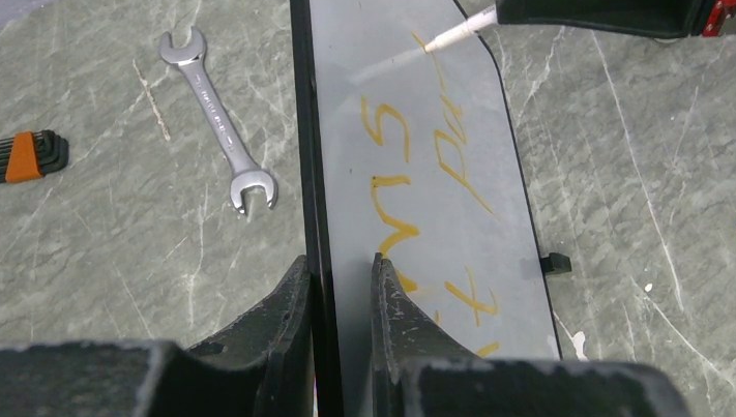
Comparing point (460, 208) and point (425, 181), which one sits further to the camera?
point (460, 208)

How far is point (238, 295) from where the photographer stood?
1.282ft

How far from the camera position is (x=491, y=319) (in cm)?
23.3

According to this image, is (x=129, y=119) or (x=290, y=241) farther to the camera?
(x=129, y=119)

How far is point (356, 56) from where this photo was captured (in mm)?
177

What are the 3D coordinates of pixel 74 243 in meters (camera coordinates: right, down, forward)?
(-0.270, 0.032, 0.407)

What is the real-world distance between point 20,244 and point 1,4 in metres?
0.262

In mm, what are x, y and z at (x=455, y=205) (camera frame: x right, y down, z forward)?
(46, -2, 232)

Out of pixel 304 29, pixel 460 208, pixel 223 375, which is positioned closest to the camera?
pixel 223 375

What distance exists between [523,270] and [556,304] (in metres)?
0.094

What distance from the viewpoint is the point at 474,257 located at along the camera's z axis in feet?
0.769

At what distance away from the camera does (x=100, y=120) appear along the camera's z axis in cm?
44.4

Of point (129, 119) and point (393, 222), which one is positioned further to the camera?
point (129, 119)

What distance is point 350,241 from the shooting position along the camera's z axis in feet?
0.456

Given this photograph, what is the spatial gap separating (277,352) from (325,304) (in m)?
0.046

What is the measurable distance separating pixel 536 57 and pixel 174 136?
37.1 cm

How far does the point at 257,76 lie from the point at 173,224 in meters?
0.169

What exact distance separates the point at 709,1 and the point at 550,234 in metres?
0.253

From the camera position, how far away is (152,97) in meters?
0.450

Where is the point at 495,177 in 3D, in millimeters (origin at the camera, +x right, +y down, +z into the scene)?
(90, -22, 314)

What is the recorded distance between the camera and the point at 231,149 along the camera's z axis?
429mm

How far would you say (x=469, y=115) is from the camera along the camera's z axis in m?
0.298

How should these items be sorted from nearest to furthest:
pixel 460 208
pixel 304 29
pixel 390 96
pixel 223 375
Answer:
pixel 223 375 → pixel 304 29 → pixel 390 96 → pixel 460 208
